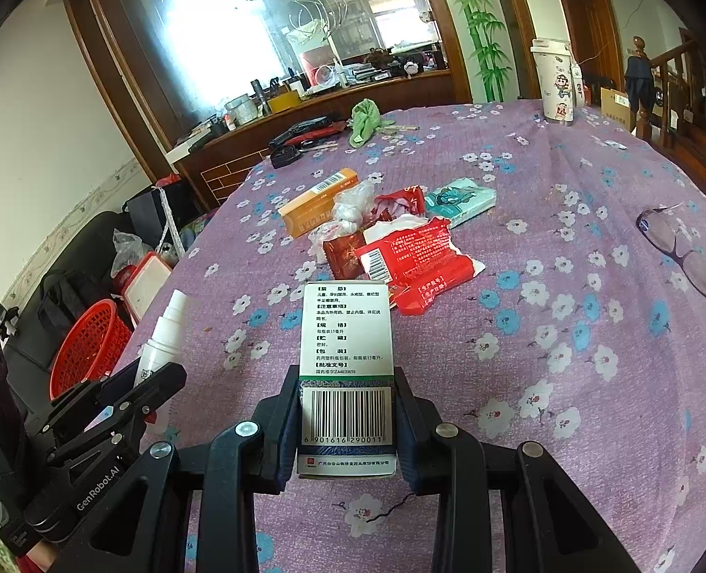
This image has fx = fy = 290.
viewer distance to pixel <329, 274>: 29 centimeters
d(pixel <186, 214>, pixel <377, 260>): 128 centimeters
pixel <482, 253> depth estimate: 24 centimeters
pixel <519, 326> camera range: 18 centimeters
pixel <377, 260> distance to camera: 25 centimeters
deeper object, pixel <186, 214> vs pixel <205, 257>: Pixel <186, 214>
pixel <186, 184> depth from viewpoint: 117 centimeters
distance from pixel <519, 326> to pixel <482, 253>: 8 centimeters
